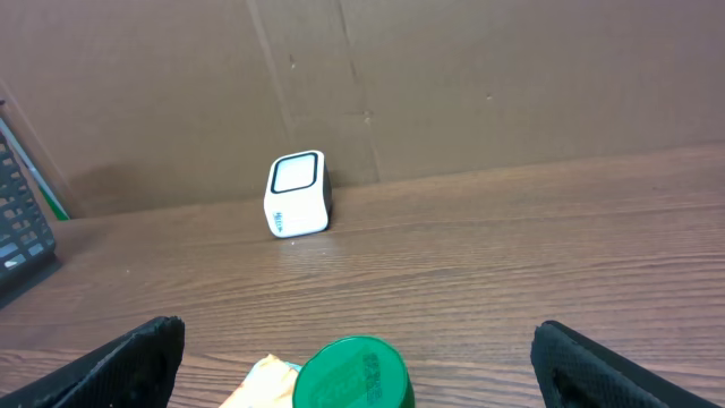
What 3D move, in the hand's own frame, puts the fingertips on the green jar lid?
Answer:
The move that takes the tool tip to the green jar lid, in its own frame, is 0.1 inches left, 4.0 inches down and 2.9 inches forward.
